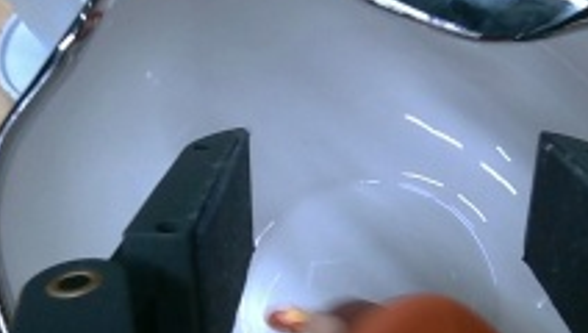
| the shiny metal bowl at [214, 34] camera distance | 13.2cm |
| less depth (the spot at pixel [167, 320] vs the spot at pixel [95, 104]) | the spot at pixel [167, 320] |
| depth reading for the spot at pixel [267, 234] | 18.6cm |
